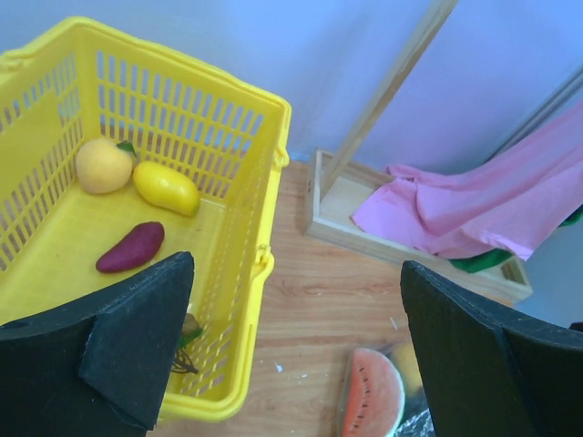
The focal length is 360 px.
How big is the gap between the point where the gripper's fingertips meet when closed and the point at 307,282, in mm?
512

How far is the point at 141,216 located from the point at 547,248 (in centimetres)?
90.3

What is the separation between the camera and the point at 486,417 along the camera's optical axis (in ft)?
0.265

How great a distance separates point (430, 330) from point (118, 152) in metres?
0.572

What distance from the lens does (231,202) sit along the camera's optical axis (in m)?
0.654

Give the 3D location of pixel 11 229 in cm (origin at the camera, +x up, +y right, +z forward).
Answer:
(-1.0, -35.7, 43.9)

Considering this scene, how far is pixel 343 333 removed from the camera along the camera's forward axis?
0.615 m

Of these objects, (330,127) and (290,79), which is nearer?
(290,79)

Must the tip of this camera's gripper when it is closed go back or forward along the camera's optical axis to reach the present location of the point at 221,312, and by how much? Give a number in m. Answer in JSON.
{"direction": "forward", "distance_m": 0.247}

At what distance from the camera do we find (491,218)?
0.595 metres

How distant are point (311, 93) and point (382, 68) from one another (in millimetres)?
153

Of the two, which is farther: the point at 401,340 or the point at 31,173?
the point at 401,340

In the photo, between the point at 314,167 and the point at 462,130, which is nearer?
the point at 314,167

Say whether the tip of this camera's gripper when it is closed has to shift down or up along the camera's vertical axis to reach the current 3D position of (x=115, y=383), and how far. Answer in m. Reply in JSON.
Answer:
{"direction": "down", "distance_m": 0.022}

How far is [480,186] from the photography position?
824 millimetres

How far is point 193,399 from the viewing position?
0.245 meters

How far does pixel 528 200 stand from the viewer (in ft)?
1.821

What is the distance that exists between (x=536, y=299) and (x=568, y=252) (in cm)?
13.3

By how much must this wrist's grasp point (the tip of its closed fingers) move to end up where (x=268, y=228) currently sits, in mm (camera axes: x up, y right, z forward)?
(11, -30, 233)

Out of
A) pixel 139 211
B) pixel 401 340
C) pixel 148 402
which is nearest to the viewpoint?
pixel 148 402

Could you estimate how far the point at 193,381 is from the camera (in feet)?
1.281

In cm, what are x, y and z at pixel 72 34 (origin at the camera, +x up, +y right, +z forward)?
(24.3, -29.2, 45.6)

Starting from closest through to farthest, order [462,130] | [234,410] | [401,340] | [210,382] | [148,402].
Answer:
[148,402]
[234,410]
[210,382]
[401,340]
[462,130]

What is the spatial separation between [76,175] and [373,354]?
1.815 ft

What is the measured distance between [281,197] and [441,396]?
0.669 metres

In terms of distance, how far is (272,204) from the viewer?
409mm

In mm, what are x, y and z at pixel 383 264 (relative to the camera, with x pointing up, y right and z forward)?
(-91, 185, 760)
